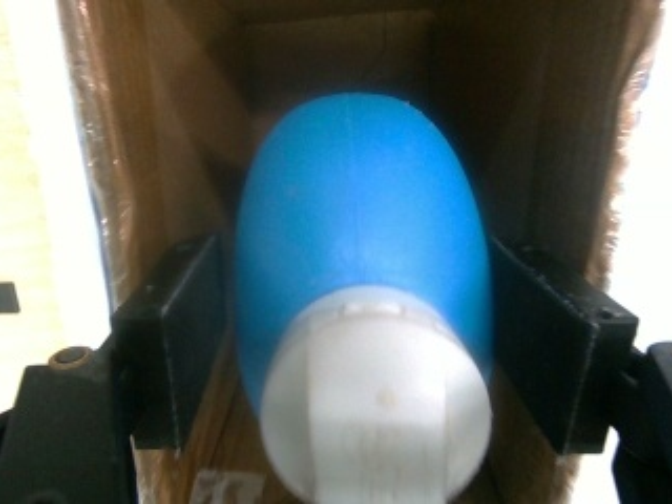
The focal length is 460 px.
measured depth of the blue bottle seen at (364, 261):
7.6 cm
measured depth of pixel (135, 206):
9.4 cm
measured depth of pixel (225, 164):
17.3 cm
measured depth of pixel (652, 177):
24.8 cm
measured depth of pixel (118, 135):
8.7 cm
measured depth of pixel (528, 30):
11.6 cm
